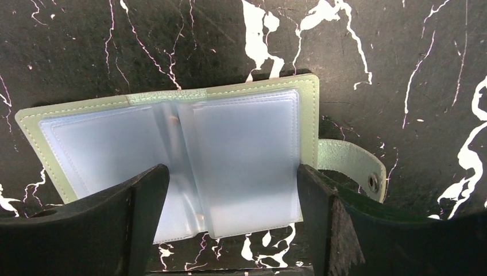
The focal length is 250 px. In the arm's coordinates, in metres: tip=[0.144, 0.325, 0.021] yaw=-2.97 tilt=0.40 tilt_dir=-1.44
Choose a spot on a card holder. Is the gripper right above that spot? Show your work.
Card holder: at (224, 141)
Spot straight below the gripper: (230, 167)
Gap right in the image ≈ -0.003 m
Gap up in the image ≈ 0.018 m
Image right, in the arm's axes = (cos(yaw), sin(yaw)) = (cos(-2.97), sin(-2.97)) = (-0.985, -0.171)
Image up, in the arm's axes = (-sin(yaw), cos(yaw)) = (0.171, -0.985)
Move = gap right × image right + gap up × image up = -0.003 × (-0.985, -0.171) + 0.018 × (0.171, -0.985) = (0.006, -0.017) m
Goal = tip + move = (0.144, 0.325) + (0.006, -0.017) = (0.150, 0.308) m
Distance to move = √(0.006² + (-0.017)²) = 0.018 m
Lined up (within 0.02 m)? 0.018 < 0.02, so yes
